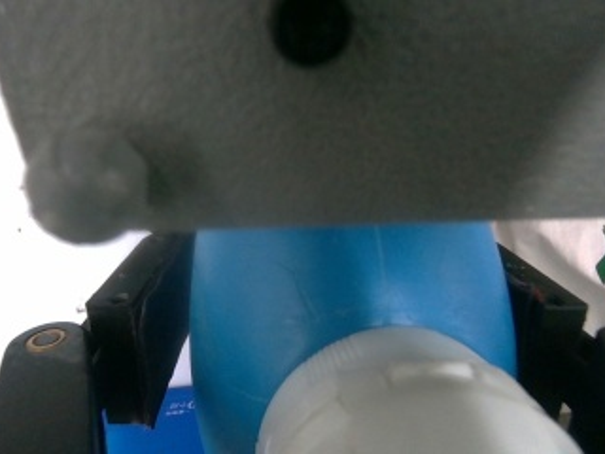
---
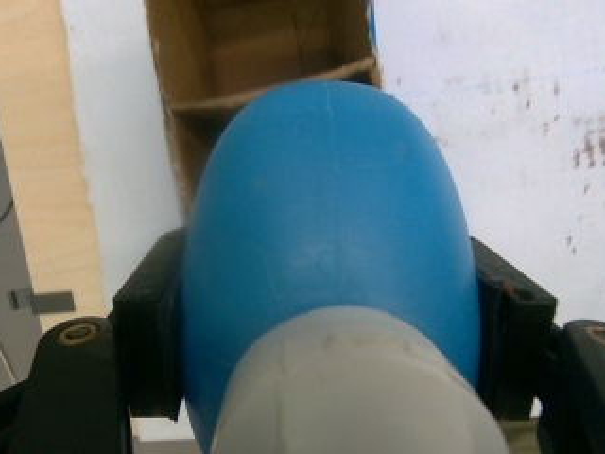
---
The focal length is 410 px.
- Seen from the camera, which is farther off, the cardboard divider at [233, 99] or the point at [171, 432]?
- The point at [171, 432] is deeper.
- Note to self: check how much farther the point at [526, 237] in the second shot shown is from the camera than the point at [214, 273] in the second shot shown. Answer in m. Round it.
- 0.28 metres farther.
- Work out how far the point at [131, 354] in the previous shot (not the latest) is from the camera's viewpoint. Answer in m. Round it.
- About 0.07 metres from the camera.
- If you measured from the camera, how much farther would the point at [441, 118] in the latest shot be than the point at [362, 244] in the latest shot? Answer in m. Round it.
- The point at [441, 118] in the latest shot sits 0.27 metres further back.
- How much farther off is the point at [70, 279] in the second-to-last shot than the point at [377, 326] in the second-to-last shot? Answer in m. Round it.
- The point at [70, 279] in the second-to-last shot is 0.24 metres farther back.
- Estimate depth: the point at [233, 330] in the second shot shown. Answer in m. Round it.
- 0.07 metres, roughly.
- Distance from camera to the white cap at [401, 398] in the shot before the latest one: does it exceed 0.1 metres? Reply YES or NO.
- NO
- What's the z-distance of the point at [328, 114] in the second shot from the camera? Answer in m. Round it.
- Estimated at 0.09 metres.
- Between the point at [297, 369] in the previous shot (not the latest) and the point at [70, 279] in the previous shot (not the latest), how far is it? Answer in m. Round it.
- Close to 0.30 metres.
